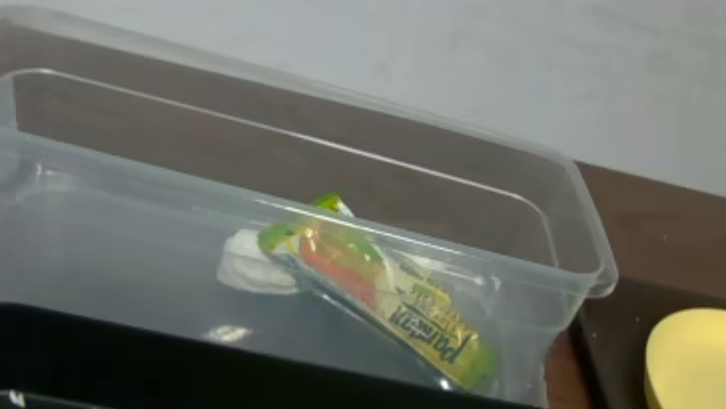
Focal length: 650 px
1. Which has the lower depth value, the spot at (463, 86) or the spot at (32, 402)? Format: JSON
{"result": "spot at (32, 402)"}
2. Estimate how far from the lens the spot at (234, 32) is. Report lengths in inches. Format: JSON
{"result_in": 22.8}
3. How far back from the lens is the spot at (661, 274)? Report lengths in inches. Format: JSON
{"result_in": 19.0}
